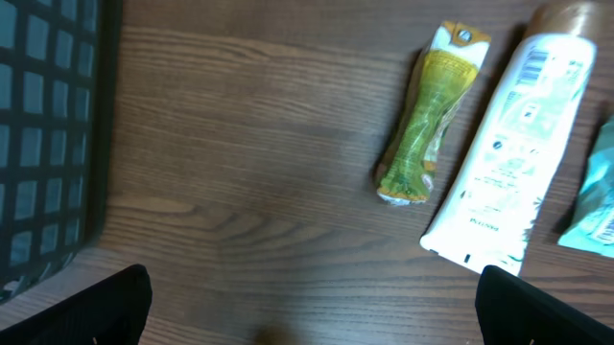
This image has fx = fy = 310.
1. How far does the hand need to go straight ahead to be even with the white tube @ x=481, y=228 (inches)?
around 5.2 in
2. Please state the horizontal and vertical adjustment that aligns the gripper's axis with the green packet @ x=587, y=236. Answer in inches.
right by 8.8 in, then down by 3.2 in
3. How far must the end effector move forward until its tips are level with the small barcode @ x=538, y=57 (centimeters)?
around 16.8 cm
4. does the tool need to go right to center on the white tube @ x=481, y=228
yep
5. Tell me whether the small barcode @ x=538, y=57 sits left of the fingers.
nope
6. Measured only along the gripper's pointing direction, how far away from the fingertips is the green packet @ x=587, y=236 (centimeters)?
around 12.9 cm
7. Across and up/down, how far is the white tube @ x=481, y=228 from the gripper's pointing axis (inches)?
right by 5.5 in, then down by 3.0 in
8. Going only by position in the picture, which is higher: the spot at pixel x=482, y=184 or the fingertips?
the spot at pixel x=482, y=184
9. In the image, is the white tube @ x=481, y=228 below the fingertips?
nope
